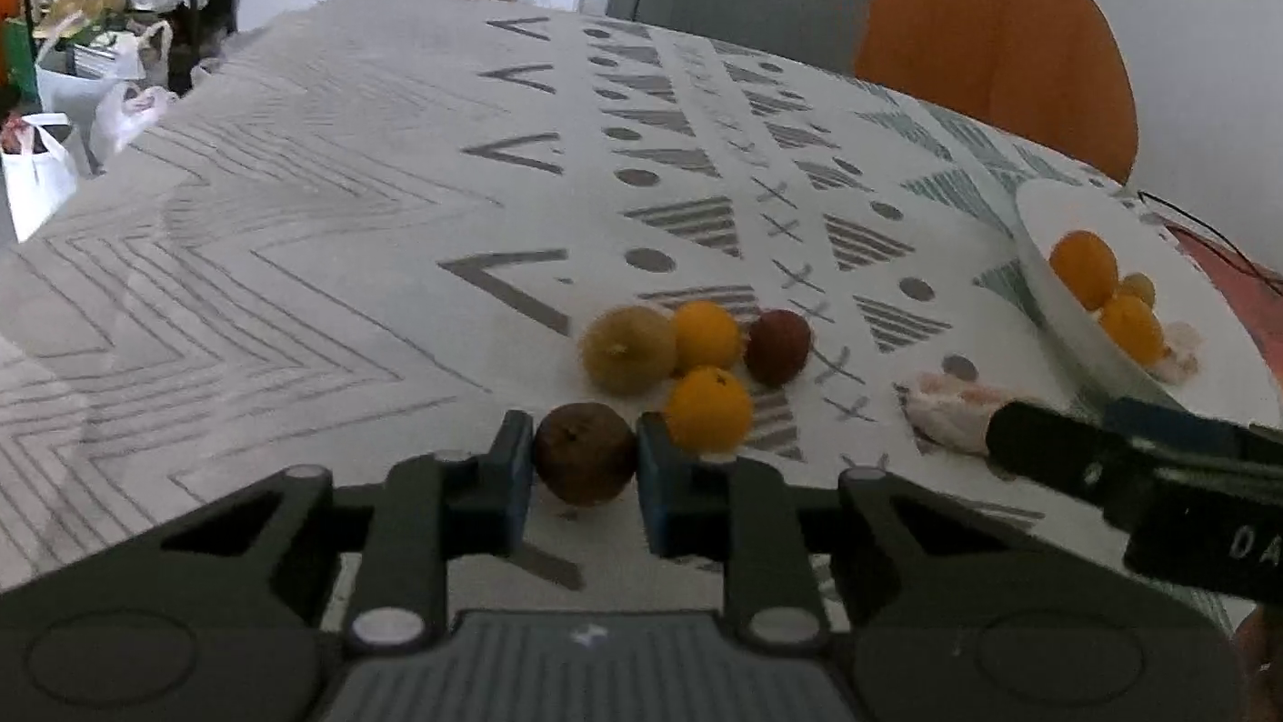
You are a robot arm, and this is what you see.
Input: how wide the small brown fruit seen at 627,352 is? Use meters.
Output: 0.027 meters
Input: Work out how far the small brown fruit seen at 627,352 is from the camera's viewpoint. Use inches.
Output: 7.4 inches
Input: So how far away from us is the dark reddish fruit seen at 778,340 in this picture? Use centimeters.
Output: 20.8 centimeters
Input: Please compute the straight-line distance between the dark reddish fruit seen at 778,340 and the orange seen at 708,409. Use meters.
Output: 0.044 meters
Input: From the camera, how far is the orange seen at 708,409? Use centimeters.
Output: 17.7 centimeters
